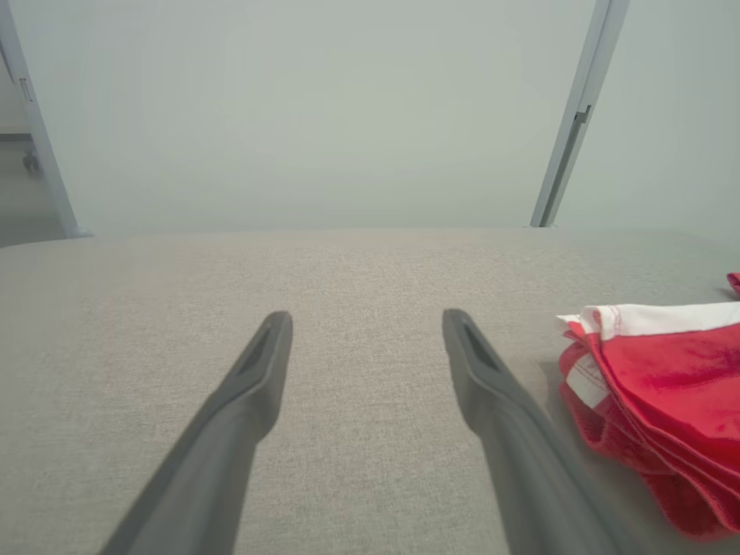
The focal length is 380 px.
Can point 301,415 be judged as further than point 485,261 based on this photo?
No

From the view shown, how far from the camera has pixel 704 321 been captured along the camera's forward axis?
22.6 cm

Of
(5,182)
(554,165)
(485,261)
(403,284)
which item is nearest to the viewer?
(403,284)

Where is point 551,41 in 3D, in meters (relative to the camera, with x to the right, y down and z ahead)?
(0.331, -0.431, 0.691)

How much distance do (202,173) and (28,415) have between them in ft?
1.84

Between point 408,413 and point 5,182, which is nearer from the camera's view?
point 408,413

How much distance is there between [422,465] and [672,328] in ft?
0.57

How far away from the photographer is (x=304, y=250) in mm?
420

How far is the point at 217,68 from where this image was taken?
619 mm

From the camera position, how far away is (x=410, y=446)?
8.43 inches

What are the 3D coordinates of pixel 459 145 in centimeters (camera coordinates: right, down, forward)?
(17.5, -26.0, 75.3)

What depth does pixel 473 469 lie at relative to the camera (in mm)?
205

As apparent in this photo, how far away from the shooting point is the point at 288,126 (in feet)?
2.24

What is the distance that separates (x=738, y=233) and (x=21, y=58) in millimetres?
1627

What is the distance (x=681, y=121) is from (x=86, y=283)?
1.10m

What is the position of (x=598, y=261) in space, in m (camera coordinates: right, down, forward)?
(0.263, -0.018, 0.430)

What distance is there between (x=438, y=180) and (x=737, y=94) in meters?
0.69

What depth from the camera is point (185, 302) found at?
316 millimetres

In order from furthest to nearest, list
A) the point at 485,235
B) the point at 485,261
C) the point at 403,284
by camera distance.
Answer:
the point at 485,235 > the point at 485,261 > the point at 403,284

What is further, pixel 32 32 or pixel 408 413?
pixel 32 32

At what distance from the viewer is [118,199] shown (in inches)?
27.16

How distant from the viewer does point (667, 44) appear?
0.72 meters

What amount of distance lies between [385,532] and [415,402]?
0.08 metres
